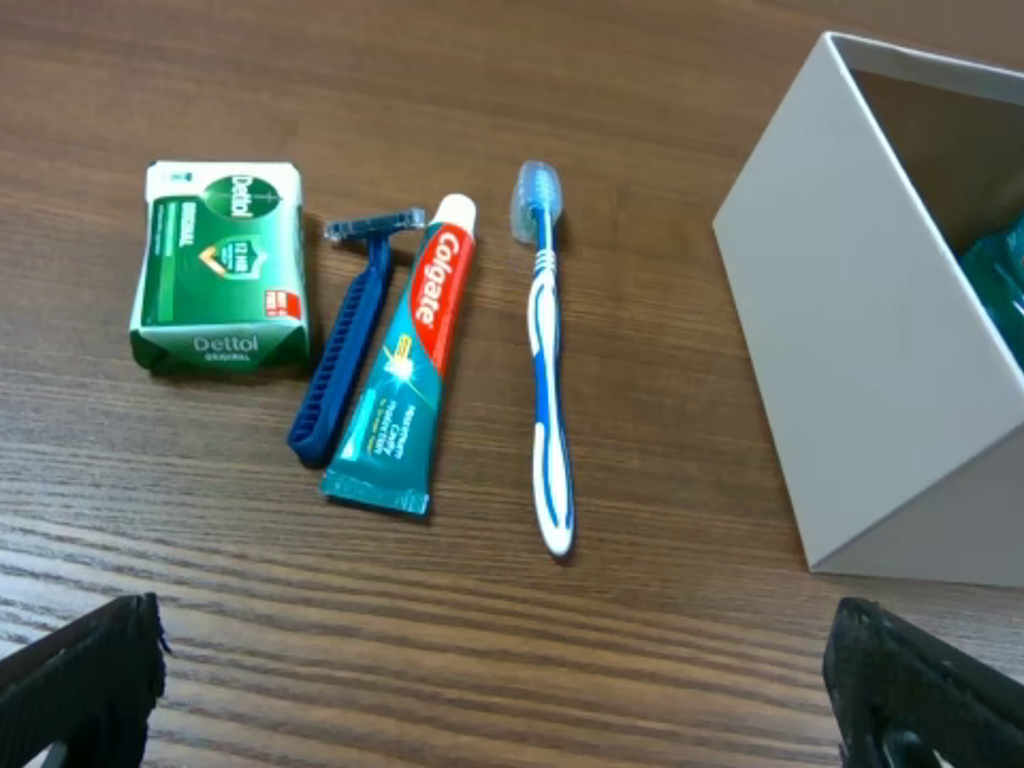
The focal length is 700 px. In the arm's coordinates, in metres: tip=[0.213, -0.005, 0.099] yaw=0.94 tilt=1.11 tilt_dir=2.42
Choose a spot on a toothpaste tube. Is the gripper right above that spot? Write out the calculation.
Toothpaste tube: pixel (380, 466)
Spot straight below the gripper: (410, 764)
Gap right in the image ≈ -0.018 m
Gap up in the image ≈ 0.084 m
Image right, in the arm's axes = (cos(yaw), sin(yaw)) = (cos(0.94), sin(0.94)) = (0.590, 0.808)
Image up, in the arm's axes = (-sin(yaw), cos(yaw)) = (-0.808, 0.590)
Move = gap right · image right + gap up · image up = -0.018 · (0.590, 0.808) + 0.084 · (-0.808, 0.590) = (-0.078, 0.035) m
Goal = tip + move = (0.213, -0.005) + (-0.078, 0.035) = (0.135, 0.030) m
Distance to move = √((-0.078)² + 0.035²) = 0.085 m
Lined up (within 0.02 m)? 0.085 ≥ 0.02, so no
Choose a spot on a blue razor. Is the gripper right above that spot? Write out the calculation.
Blue razor: pixel (314, 429)
Spot straight below the gripper: (410, 764)
Gap right in the image ≈ -0.041 m
Gap up in the image ≈ 0.095 m
Image right, in the arm's axes = (cos(yaw), sin(yaw)) = (cos(0.94), sin(0.94)) = (0.590, 0.808)
Image up, in the arm's axes = (-sin(yaw), cos(yaw)) = (-0.808, 0.590)
Move = gap right · image right + gap up · image up = -0.041 · (0.590, 0.808) + 0.095 · (-0.808, 0.590) = (-0.101, 0.023) m
Goal = tip + move = (0.213, -0.005) + (-0.101, 0.023) = (0.112, 0.018) m
Distance to move = √((-0.101)² + 0.023²) = 0.104 m
Lined up (within 0.02 m)? 0.104 ≥ 0.02, so no
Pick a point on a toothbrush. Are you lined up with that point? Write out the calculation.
Toothbrush: pixel (536, 199)
Spot straight below the gripper: (410, 764)
Gap right in the image ≈ 0.034 m
Gap up in the image ≈ 0.218 m
Image right, in the arm's axes = (cos(yaw), sin(yaw)) = (cos(0.94), sin(0.94)) = (0.590, 0.808)
Image up, in the arm's axes = (-sin(yaw), cos(yaw)) = (-0.808, 0.590)
Move = gap right · image right + gap up · image up = 0.034 · (0.590, 0.808) + 0.218 · (-0.808, 0.590) = (-0.156, 0.156) m
Goal = tip + move = (0.213, -0.005) + (-0.156, 0.156) = (0.057, 0.151) m
Distance to move = √((-0.156)² + 0.156²) = 0.221 m
Lined up (within 0.02 m)? 0.221 ≥ 0.02, so no
